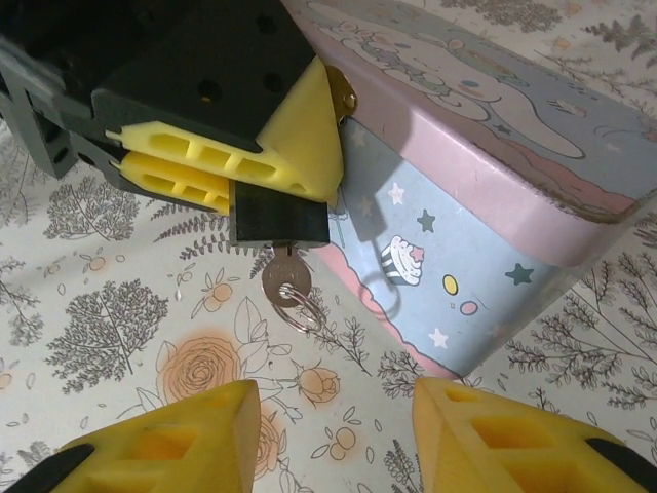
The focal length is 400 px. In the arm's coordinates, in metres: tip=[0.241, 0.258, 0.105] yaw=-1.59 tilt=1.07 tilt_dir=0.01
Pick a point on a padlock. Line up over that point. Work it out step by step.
Padlock: at (277, 221)
Spot straight below the gripper: (350, 459)
Offset right in the image: about -0.017 m
Offset up in the image: about 0.054 m
Image right, in the arm's axes = (cos(yaw), sin(yaw)) = (cos(-1.59), sin(-1.59)) = (-0.019, -1.000)
Image up, in the arm's axes = (-sin(yaw), cos(yaw)) = (1.000, -0.019)
Move = offset right * image right + offset up * image up = -0.017 * (-0.019, -1.000) + 0.054 * (1.000, -0.019) = (0.054, 0.016) m
New position = tip + move = (0.241, 0.258) + (0.054, 0.016) = (0.295, 0.274) m
Distance to move = sqrt(0.054^2 + 0.016^2) = 0.056 m
Lined up already (within 0.02 m)? 0.056 >= 0.02, so no
